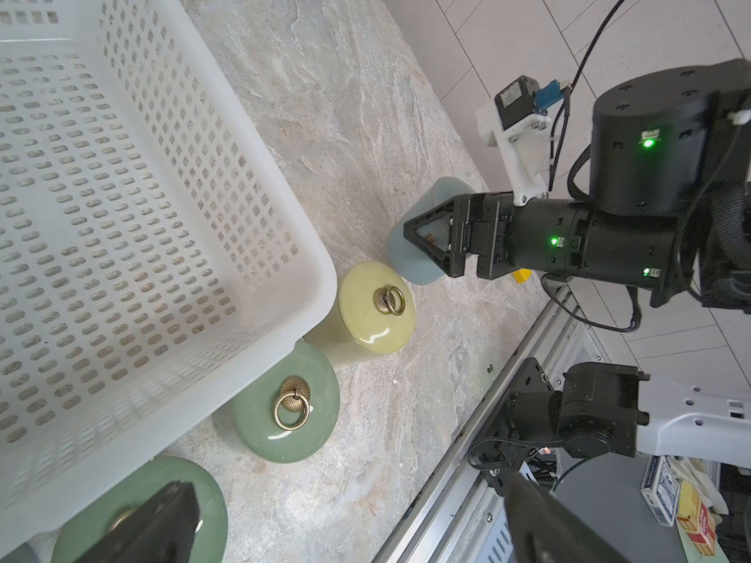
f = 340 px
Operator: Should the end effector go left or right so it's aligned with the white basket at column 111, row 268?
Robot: left
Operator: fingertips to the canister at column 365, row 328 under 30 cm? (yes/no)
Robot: Yes.
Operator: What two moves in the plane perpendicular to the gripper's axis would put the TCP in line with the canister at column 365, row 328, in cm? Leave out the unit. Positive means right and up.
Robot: [0.8, -5.7]
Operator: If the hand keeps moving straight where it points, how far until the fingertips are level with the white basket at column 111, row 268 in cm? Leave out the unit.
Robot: 18.5
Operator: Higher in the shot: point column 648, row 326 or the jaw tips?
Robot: Point column 648, row 326.
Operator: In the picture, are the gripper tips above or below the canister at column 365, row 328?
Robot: Below.
